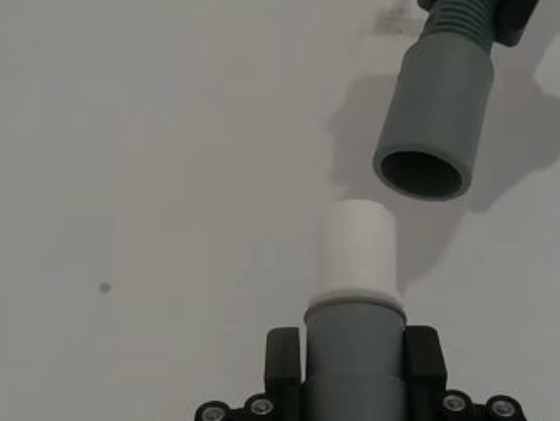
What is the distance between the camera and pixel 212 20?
0.359m

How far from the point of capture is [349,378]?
140 mm

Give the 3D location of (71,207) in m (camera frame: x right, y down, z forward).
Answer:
(-0.091, -0.001, 0.296)

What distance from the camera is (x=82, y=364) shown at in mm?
246

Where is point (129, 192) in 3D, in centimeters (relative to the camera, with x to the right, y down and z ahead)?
(-6.5, -0.8, 29.5)

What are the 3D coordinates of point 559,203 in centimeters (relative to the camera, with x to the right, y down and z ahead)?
(10.9, -0.3, 25.2)

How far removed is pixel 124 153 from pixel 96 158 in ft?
0.044

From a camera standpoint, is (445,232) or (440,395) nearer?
(440,395)

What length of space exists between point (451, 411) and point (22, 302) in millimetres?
193

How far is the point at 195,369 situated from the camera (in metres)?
0.237

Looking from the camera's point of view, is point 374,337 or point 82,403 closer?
point 374,337

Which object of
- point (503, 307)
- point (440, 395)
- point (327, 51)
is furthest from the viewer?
point (327, 51)

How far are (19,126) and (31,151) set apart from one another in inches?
0.79

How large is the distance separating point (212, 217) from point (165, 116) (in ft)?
0.222

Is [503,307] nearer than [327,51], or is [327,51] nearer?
[503,307]

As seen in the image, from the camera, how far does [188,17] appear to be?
0.364 m

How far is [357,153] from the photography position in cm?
28.6

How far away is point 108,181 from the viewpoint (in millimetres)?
301

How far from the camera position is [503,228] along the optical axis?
25.0 cm

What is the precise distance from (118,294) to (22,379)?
1.83 inches

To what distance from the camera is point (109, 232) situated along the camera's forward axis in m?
0.283

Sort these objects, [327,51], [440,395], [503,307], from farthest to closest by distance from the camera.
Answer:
[327,51] → [503,307] → [440,395]

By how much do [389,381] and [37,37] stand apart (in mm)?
309
